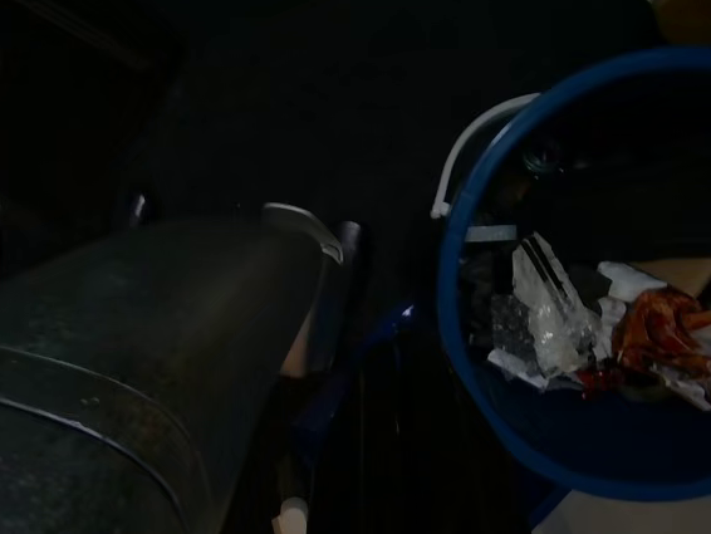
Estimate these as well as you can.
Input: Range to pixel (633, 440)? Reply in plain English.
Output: Approximately 39.2 centimeters.
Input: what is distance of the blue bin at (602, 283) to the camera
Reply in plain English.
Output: Roughly 39.7 centimeters from the viewpoint.
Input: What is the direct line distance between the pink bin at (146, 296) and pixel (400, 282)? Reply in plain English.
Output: I can't tell, because I don't see any pink bin.
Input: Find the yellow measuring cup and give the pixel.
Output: I don't see the yellow measuring cup anywhere in the frame.
